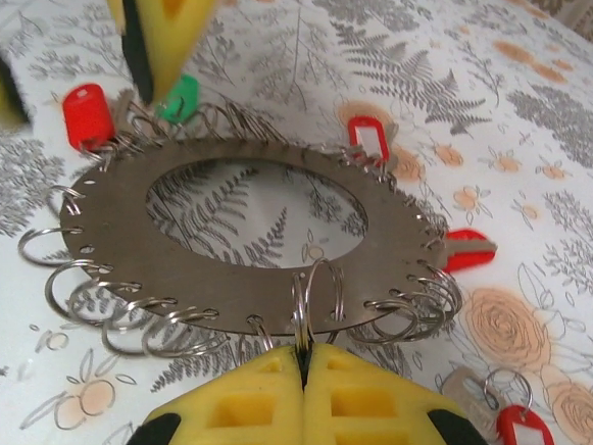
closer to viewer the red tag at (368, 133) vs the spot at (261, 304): the spot at (261, 304)
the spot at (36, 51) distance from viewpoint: 232 mm
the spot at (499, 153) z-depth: 266 mm
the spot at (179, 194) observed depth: 186 mm
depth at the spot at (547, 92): 347 mm
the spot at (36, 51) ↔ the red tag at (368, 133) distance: 203 mm
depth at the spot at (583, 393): 165 mm
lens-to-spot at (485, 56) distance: 367 mm
